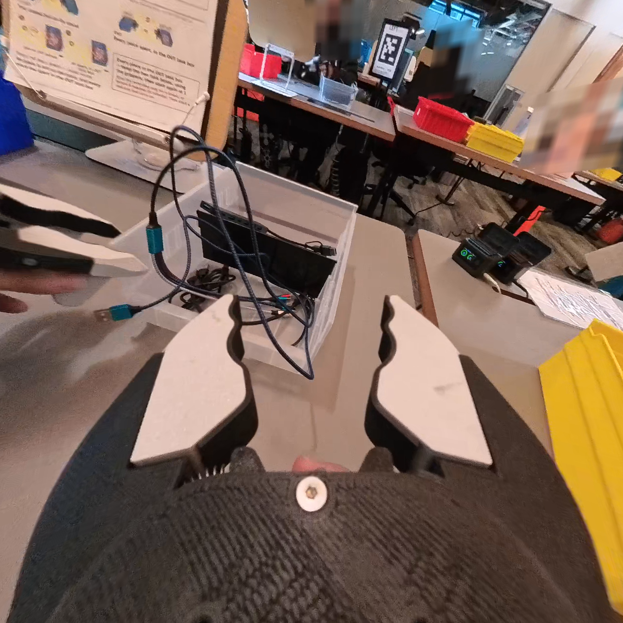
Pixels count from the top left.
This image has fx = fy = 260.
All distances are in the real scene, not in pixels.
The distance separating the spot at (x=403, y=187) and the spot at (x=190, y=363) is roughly 360 centimetres.
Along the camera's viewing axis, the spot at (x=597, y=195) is 148 centimetres out.
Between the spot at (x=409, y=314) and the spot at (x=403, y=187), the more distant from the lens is the spot at (x=403, y=187).
